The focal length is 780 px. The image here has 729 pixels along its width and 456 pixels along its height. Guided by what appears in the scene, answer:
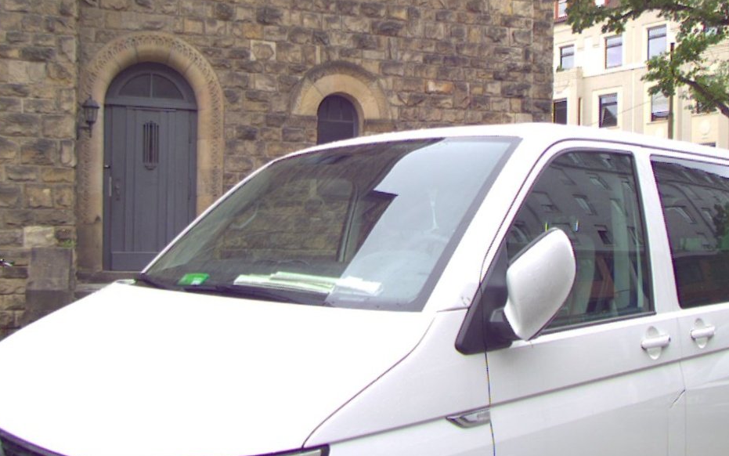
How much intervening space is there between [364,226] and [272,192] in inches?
27.6

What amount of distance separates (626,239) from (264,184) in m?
1.58

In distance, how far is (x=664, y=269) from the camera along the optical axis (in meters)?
2.93

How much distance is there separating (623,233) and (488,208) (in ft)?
2.92

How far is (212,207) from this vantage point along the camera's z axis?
3.42 meters

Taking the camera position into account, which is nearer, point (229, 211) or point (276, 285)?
point (276, 285)

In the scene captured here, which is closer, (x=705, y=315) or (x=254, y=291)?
(x=254, y=291)

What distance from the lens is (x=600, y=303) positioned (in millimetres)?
2965

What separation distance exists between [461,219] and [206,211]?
1535 mm

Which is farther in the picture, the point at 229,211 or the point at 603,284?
the point at 229,211

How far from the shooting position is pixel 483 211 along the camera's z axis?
226 centimetres

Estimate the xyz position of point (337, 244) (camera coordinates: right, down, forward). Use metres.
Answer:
(-0.14, 0.08, 4.03)

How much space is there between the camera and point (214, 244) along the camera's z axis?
3397mm

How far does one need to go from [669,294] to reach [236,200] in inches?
71.2

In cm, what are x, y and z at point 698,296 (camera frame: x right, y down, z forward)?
(126, 25, 300)

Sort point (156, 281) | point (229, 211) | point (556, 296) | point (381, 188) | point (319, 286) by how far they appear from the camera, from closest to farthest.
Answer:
point (319, 286) → point (156, 281) → point (556, 296) → point (229, 211) → point (381, 188)

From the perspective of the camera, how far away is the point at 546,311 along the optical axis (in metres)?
3.16

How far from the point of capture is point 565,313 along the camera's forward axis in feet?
10.1

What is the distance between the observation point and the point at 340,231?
397 centimetres

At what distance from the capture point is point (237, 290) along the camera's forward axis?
2404mm

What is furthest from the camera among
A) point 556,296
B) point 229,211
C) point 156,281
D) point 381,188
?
point 381,188

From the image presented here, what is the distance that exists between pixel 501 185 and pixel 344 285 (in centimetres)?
54

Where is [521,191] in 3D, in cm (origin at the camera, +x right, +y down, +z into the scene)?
(49, -11, 246)
